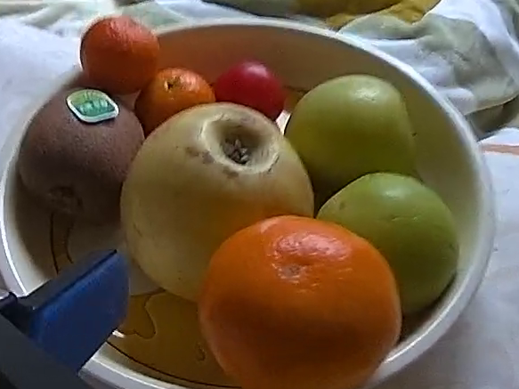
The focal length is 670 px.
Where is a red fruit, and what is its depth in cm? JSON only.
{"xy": [247, 84], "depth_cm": 29.6}
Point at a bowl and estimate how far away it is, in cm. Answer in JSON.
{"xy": [153, 357], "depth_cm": 21.8}
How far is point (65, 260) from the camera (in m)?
0.24
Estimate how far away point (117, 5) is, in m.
0.69
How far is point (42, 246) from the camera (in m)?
0.24
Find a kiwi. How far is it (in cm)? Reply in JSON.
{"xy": [74, 164], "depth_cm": 23.3}
